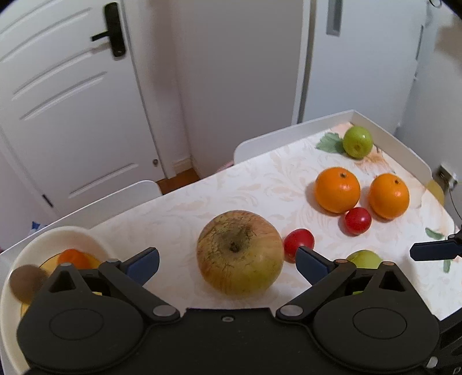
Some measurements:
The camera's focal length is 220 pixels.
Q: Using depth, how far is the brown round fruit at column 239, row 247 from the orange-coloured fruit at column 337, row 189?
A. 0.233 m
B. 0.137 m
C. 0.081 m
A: B
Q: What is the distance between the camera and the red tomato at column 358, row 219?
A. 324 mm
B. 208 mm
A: B
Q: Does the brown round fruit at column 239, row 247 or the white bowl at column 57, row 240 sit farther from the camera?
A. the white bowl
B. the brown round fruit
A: A
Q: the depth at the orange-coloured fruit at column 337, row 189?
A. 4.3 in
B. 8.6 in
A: B
